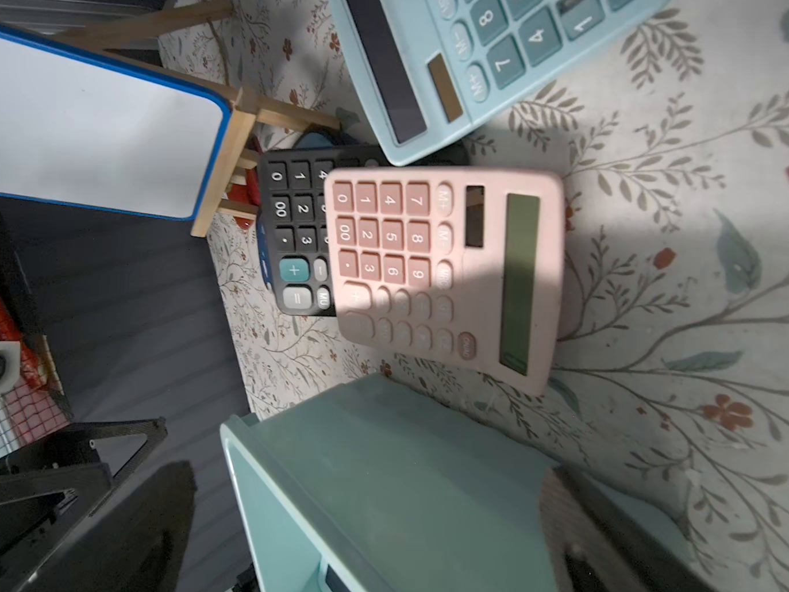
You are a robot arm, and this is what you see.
### Leaving out the nearer of the black calculator at (295, 223) and the light blue calculator at (479, 15) to the camera, is the black calculator at (295, 223) the one left?
Yes

### Would a right-to-left scan of this photo reach the black calculator at (295, 223) before the pink calculator at (433, 260)?
No

### Picture a shutter sliding up over the image from the bottom. Which gets covered first: the pink calculator at (433, 260) or the light blue calculator at (479, 15)?
The pink calculator

### After swapping the positions of the black calculator at (295, 223) and the light blue calculator at (479, 15) in an editor, which side of the black calculator at (295, 223) is the light blue calculator at (479, 15) on, right or left?
Left

